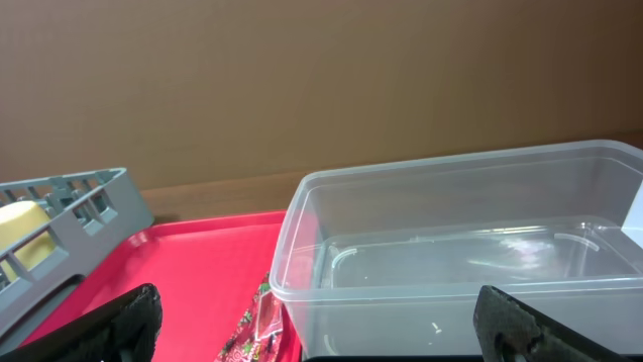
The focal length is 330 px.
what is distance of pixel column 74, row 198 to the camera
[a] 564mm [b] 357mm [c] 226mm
a
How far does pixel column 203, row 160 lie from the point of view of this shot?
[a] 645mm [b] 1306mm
a
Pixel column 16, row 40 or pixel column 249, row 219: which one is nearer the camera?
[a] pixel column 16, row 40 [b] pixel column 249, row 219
b
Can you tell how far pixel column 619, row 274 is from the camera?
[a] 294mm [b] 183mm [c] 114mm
a
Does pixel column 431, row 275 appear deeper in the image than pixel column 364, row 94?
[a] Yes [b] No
b
